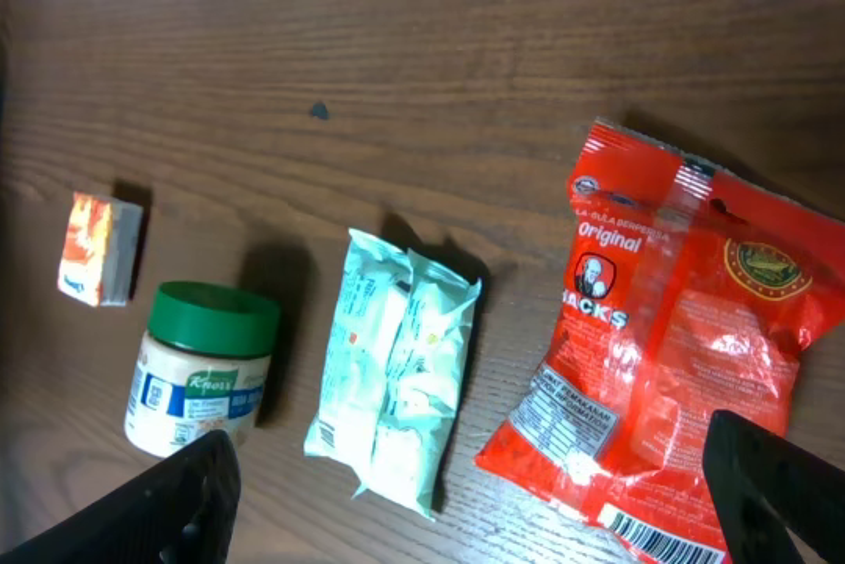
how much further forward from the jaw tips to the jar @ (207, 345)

Estimated 0.145m.

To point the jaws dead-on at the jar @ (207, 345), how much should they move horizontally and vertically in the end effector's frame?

Go 0.127m to the left and 0.065m down.

